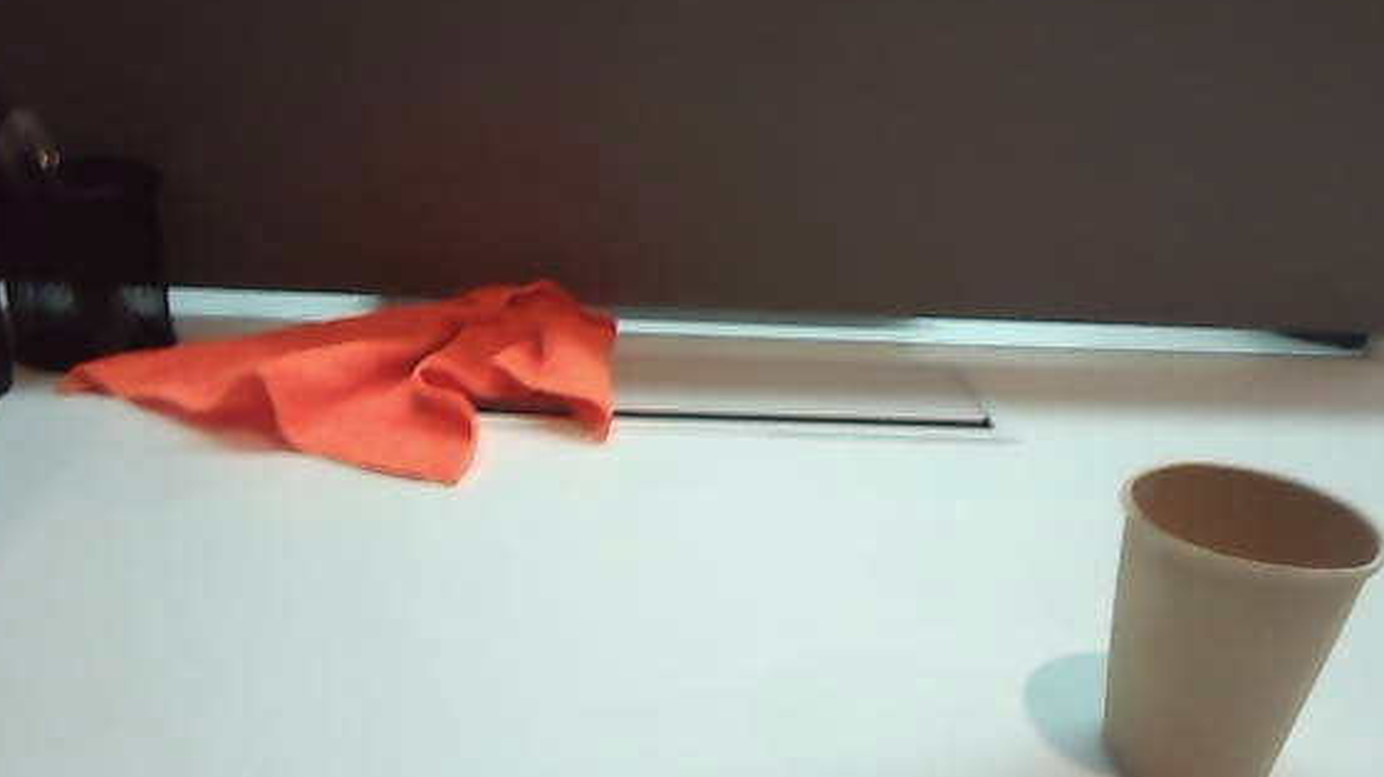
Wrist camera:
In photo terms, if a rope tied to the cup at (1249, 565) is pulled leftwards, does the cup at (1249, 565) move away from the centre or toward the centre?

toward the centre

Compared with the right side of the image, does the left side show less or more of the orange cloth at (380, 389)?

more

